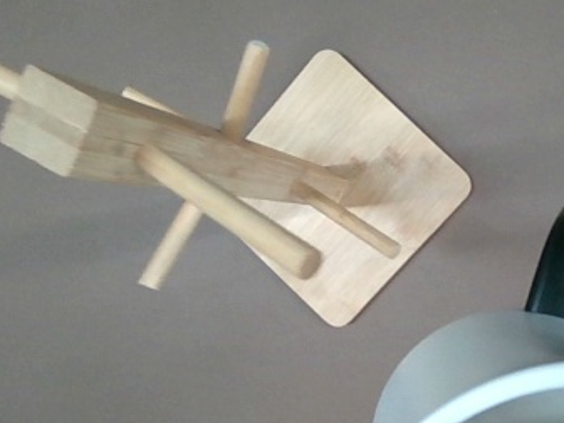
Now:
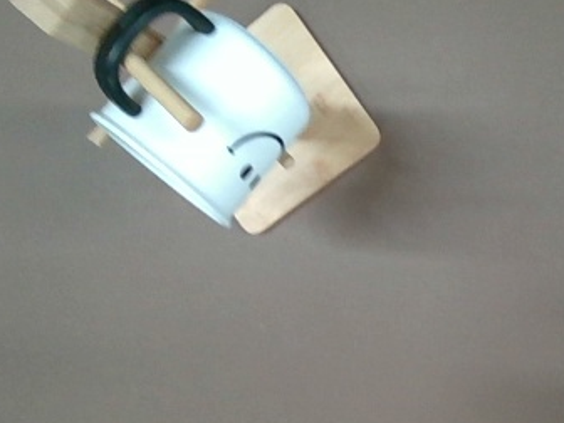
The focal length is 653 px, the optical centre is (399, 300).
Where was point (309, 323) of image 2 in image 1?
hidden
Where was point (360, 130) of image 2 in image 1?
[445, 180]
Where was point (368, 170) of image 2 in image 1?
[464, 225]
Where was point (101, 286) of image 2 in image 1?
[174, 415]
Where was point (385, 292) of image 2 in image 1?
hidden
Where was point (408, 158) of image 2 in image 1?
[510, 202]
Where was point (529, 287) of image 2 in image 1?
out of view
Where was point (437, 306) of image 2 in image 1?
out of view
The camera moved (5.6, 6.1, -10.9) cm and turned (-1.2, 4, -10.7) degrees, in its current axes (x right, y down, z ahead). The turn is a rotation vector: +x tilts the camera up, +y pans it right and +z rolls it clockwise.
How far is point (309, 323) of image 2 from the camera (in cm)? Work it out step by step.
Same point in image 1: hidden, so can't triangulate
Estimated depth ≈ 63.9 cm
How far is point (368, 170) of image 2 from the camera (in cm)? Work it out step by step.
Same point in image 1: (464, 225)
Lens distortion: small
With the camera's turn undone = (464, 225) rotated by (1.2, -4, 10.7) degrees = (433, 221)
Parallax in x = 433 - 368 = 65 px
Pixels from centre = 433 - 399 = 34 px
Depth = (focal length * move right - pixels from centre * move ahead) / parallax = (653 * 5.6 - 34 * (-10.9)) / 65 = (3656.8 - (-370.6)) / 65 = 4027.4 / 65 = 62.0 cm
